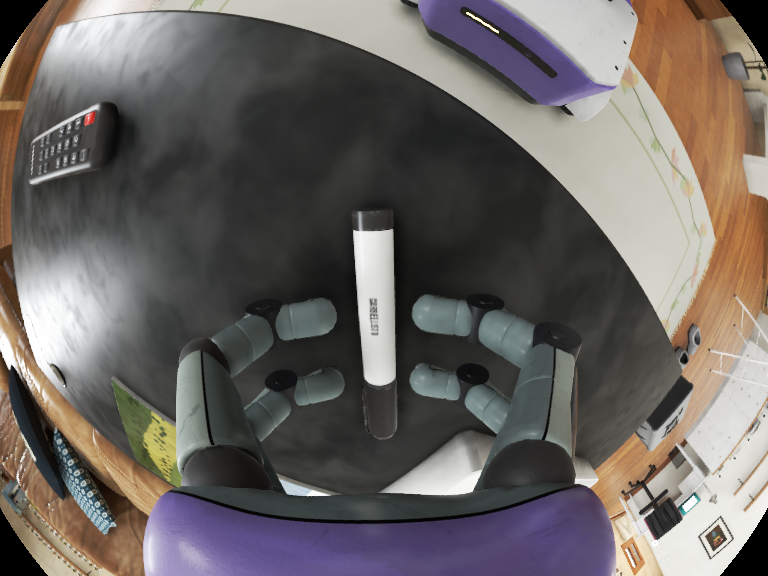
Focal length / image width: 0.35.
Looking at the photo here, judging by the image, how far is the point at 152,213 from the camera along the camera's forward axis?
11.0cm

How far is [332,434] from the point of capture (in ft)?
0.560

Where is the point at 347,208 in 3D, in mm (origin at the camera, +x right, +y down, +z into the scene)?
(-17, -36, 116)

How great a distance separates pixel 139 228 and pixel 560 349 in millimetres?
215

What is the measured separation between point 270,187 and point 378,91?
0.067 meters

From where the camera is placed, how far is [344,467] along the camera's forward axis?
0.188m

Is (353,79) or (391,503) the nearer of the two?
(391,503)

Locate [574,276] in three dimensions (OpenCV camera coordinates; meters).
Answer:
(0.114, -0.007, 0.132)

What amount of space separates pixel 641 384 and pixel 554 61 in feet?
1.431

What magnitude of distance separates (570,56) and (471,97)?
253 mm

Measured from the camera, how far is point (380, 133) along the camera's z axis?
0.104 meters

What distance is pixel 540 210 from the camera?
0.118m

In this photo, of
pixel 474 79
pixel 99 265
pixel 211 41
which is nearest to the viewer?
pixel 211 41

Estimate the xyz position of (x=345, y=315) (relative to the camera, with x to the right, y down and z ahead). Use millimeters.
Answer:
(-20, 14, 136)

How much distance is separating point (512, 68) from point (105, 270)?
1.924ft

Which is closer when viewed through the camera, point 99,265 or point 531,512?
point 531,512

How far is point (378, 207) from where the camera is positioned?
117 millimetres

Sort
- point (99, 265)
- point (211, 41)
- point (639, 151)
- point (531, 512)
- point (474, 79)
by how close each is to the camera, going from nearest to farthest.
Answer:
point (531, 512)
point (211, 41)
point (99, 265)
point (474, 79)
point (639, 151)

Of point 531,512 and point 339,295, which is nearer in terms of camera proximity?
point 531,512

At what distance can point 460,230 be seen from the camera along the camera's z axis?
12.1 centimetres

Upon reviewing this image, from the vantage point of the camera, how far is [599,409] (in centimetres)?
18.4

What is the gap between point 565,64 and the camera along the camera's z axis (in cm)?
21.8

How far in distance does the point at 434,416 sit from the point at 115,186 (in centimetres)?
26.7
